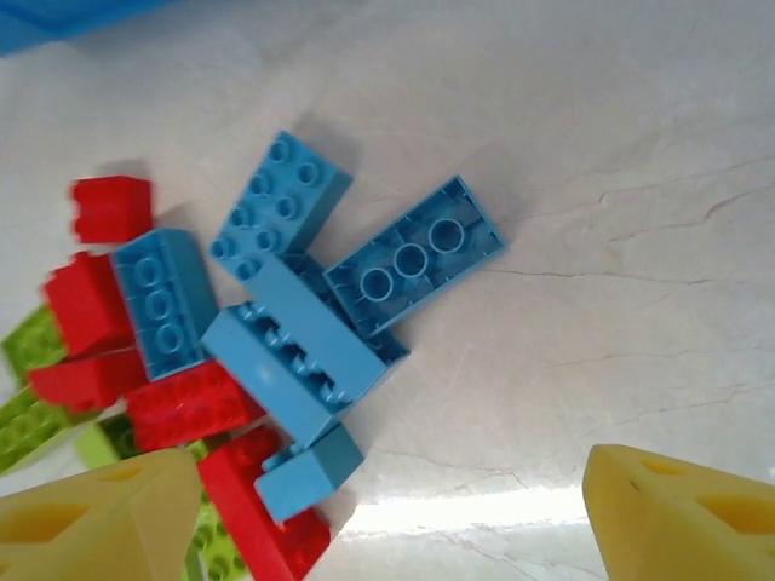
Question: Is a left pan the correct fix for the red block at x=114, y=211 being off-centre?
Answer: yes

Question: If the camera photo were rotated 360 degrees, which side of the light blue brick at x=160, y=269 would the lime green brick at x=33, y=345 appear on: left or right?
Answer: left

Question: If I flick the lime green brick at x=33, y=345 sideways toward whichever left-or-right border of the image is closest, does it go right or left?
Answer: left

